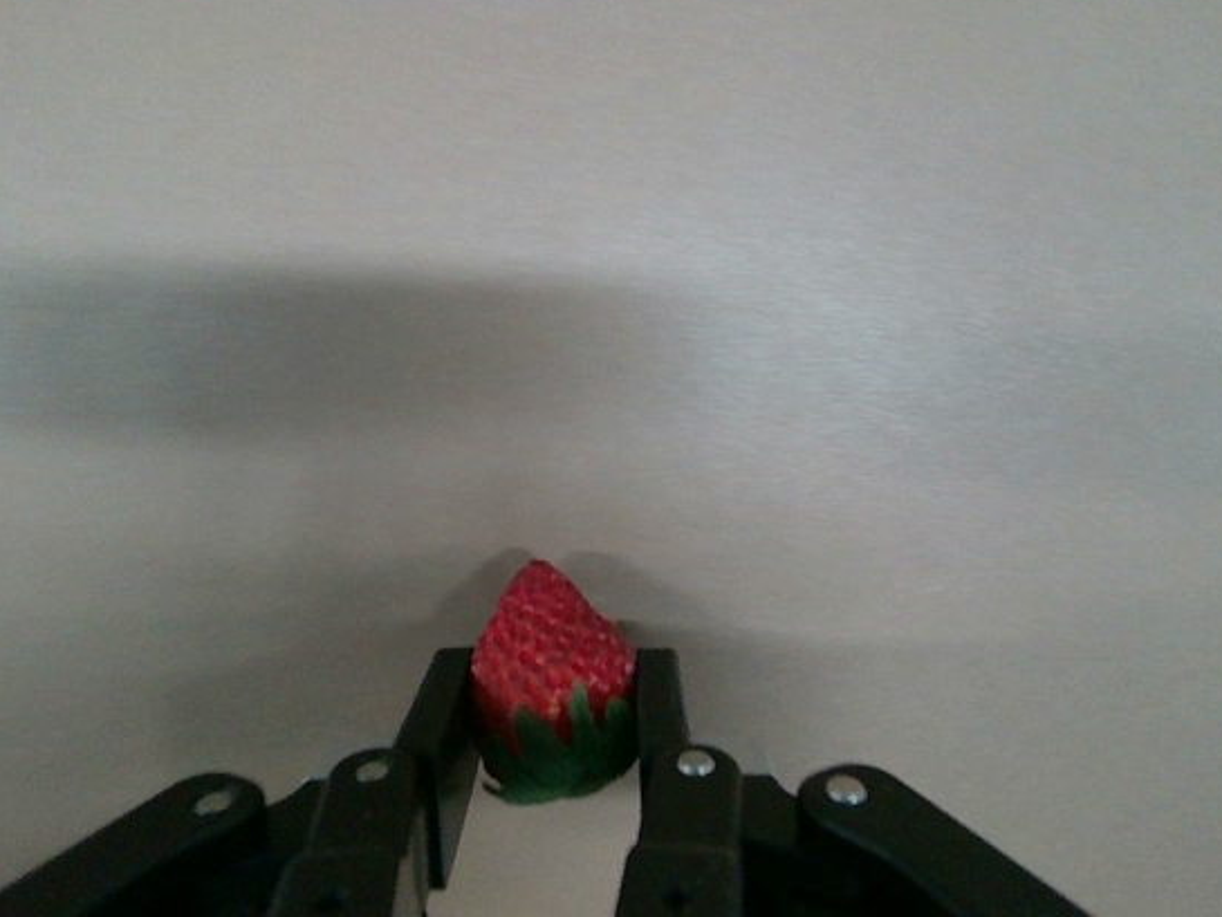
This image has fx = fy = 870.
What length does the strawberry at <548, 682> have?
approx. 4.0 cm
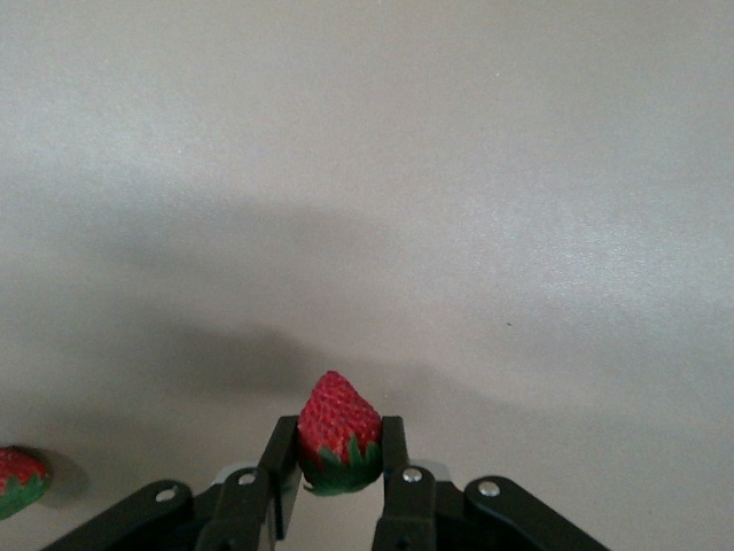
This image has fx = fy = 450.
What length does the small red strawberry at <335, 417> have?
approx. 3.9 cm
